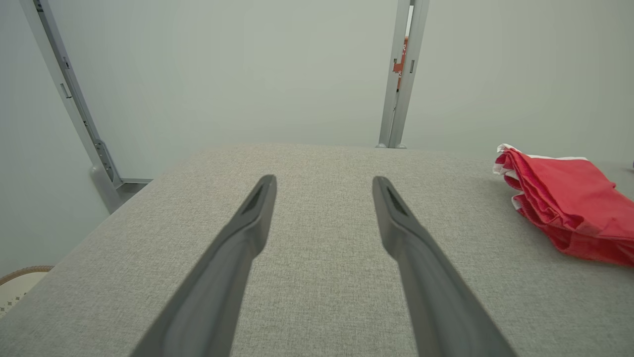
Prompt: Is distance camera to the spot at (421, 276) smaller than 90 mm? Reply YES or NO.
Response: YES.

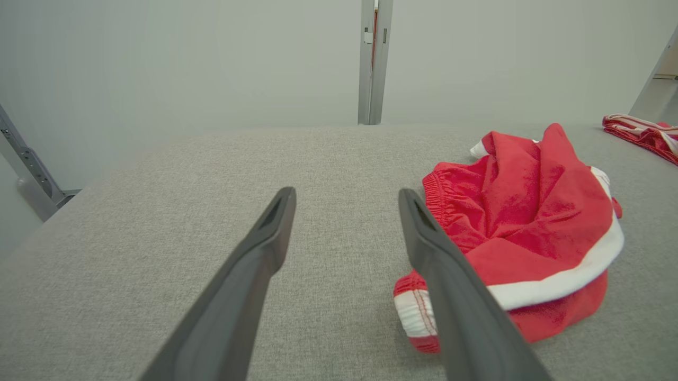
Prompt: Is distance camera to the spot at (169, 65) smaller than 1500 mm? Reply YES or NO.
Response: YES.

